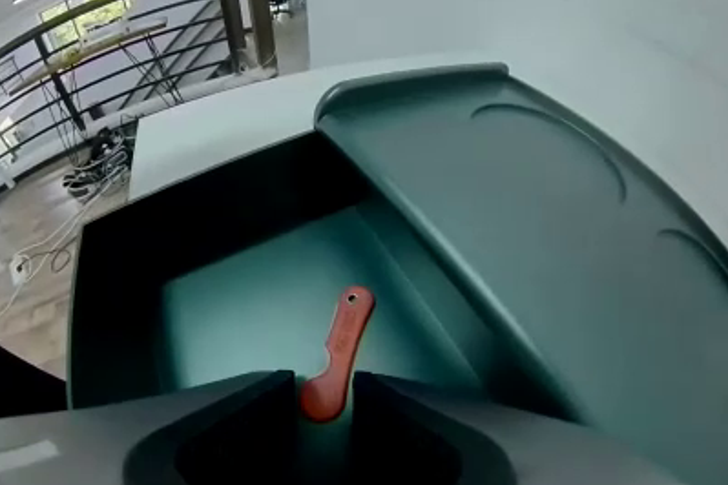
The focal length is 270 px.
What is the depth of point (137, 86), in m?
1.770
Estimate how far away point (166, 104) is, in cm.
189.8
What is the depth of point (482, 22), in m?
0.396
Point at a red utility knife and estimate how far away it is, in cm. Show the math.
Pixel: (336, 352)
Edge pixels: (315, 422), (354, 287)
Span in the image = sqrt((354 - 315)^2 + (422 - 287)^2) = 141 px
Physical span ≈ 6.2 cm
Depth = focal length * physical span / span in the image = 270 * 6.2 / 141 = 11.9 cm
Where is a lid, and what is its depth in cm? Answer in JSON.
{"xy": [566, 274], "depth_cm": 6.7}
